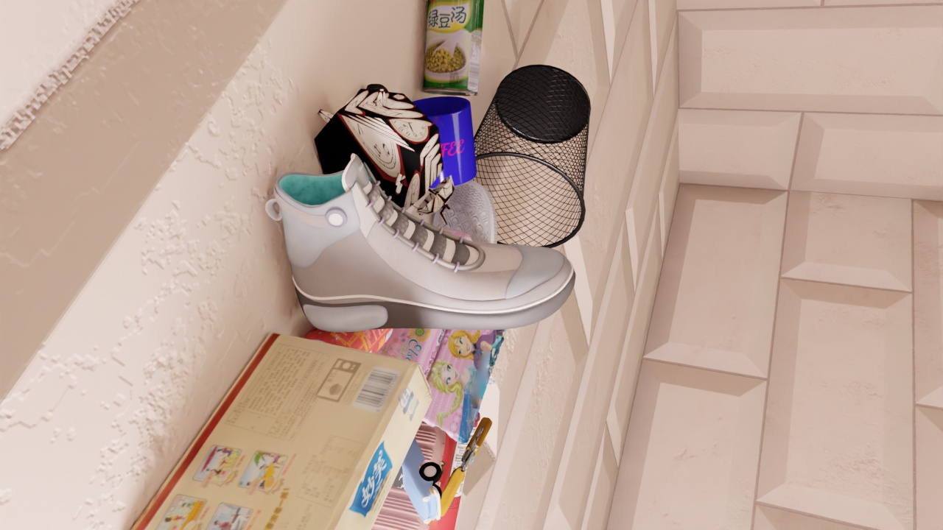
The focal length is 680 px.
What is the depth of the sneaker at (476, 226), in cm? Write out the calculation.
Opposite edges: (446, 203), (499, 333)
Actual size across the view ~ 18.6 cm
Size in the image = sqrt((499 - 446)**2 + (333 - 203)**2) = 140 px
Depth = focal length * actual size / size in the image = 680 * 18.6 / 140 = 90.3 cm
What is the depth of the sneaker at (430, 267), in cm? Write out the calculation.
Opposite edges: (276, 180), (555, 312)
Actual size across the view ~ 26.7 cm
Size in the image = sqrt((555 - 276)**2 + (312 - 180)**2) = 309 px
Depth = focal length * actual size / size in the image = 680 * 26.7 / 309 = 58.8 cm
